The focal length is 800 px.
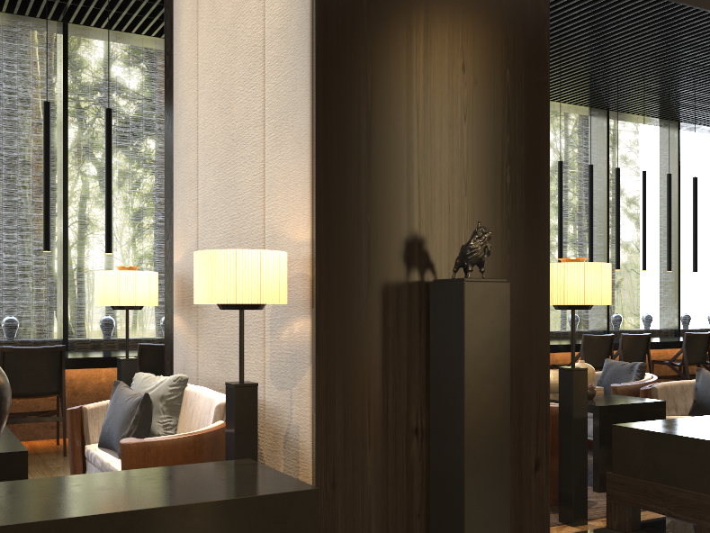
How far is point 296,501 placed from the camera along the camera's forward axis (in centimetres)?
245

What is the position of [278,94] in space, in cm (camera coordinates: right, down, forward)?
(-35, -77, 363)

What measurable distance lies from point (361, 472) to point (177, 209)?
7.61ft

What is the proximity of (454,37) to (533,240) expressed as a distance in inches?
39.3

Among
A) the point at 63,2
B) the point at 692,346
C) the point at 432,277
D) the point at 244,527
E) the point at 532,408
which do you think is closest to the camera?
the point at 244,527

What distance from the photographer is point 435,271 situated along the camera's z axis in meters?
3.52

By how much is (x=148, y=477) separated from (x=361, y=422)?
98 cm

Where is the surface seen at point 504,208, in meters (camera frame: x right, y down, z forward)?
(0.69, -0.27, 3.73)

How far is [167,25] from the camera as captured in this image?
5114 millimetres

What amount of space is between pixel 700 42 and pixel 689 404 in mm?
4793

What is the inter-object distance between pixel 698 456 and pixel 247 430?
1.99 meters

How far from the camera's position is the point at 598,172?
11747 millimetres

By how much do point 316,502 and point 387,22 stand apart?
2.04m

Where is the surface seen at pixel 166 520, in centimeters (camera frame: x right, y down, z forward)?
(-54, 73, 225)

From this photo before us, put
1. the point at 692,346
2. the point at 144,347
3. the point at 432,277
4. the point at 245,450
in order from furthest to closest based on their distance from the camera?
the point at 692,346 > the point at 144,347 > the point at 432,277 > the point at 245,450

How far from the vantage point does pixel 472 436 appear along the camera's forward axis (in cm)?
322

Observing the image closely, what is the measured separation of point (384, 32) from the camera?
3.44 m

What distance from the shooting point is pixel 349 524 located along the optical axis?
325 centimetres

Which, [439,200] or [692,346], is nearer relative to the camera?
[439,200]

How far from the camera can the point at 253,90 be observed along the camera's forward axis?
3894mm

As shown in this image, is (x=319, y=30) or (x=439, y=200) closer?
(x=319, y=30)

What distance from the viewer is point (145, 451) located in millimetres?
3201

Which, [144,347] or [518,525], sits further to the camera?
[144,347]
